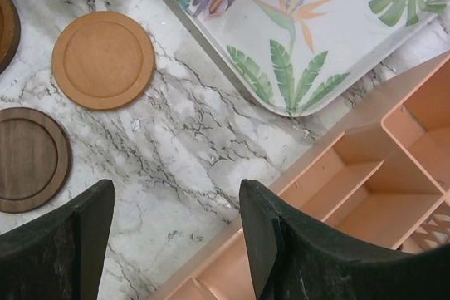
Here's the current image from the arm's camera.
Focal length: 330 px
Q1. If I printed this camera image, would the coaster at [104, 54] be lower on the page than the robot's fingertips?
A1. no

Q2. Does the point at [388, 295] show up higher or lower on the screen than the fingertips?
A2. lower

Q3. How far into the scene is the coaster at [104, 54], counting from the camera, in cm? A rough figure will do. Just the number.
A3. 29

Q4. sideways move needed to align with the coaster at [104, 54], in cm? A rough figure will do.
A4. 7 left

